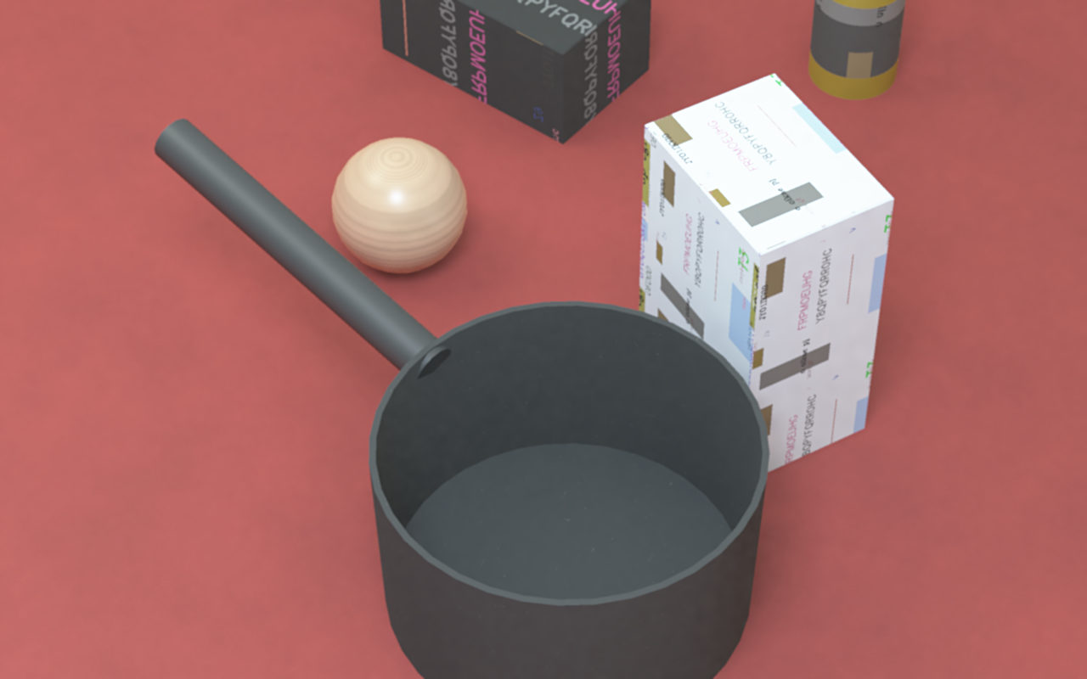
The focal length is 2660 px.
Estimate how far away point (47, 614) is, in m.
1.187
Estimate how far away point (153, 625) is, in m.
1.182
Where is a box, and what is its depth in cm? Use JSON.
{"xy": [768, 255], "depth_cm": 112.9}
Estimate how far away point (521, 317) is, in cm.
118.6
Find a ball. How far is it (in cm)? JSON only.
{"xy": [399, 205], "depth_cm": 128.3}
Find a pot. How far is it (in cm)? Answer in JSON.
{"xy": [537, 469], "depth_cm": 123.8}
